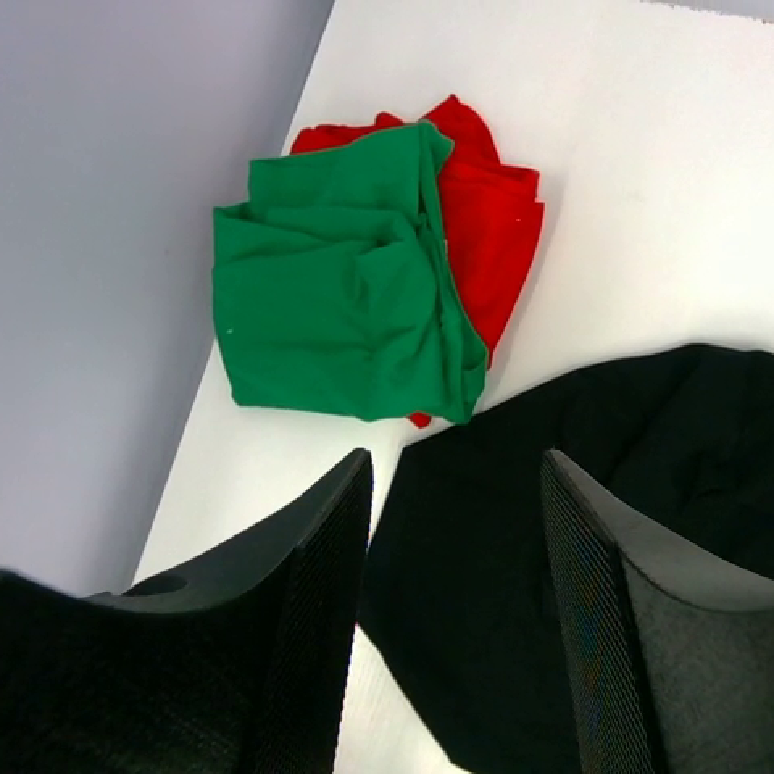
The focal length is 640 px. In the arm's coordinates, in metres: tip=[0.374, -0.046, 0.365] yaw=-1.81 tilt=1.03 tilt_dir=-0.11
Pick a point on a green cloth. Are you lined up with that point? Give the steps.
Green cloth: pixel (341, 318)
Spot straight below the gripper: (553, 476)
Gap right in the image ~ -0.159 m
Gap up in the image ~ 0.122 m
Image right, in the arm's axes = (cos(yaw), sin(yaw)) = (cos(-1.81), sin(-1.81)) = (-0.237, -0.972)
Image up, in the arm's axes = (-sin(yaw), cos(yaw)) = (0.972, -0.237)
Move = gap right * image right + gap up * image up = -0.159 * (-0.237, -0.972) + 0.122 * (0.972, -0.237) = (0.156, 0.126) m
New position = tip + move = (0.374, -0.046) + (0.156, 0.126) = (0.530, 0.080) m
Length of the move = sqrt(0.156**2 + 0.126**2) = 0.201 m
Lined up (within 0.02 m)? 0.201 >= 0.02, so no
